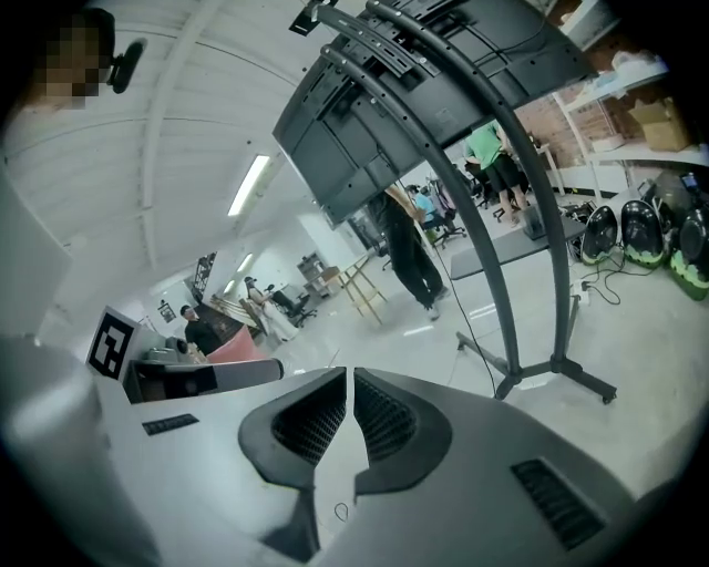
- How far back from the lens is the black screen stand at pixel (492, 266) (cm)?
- 39 cm
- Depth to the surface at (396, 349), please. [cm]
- 130 cm
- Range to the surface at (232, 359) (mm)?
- 1568 mm
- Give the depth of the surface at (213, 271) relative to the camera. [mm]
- 4418 mm
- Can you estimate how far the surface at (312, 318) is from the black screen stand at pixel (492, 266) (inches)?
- 149 in
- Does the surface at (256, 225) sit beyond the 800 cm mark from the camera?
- no
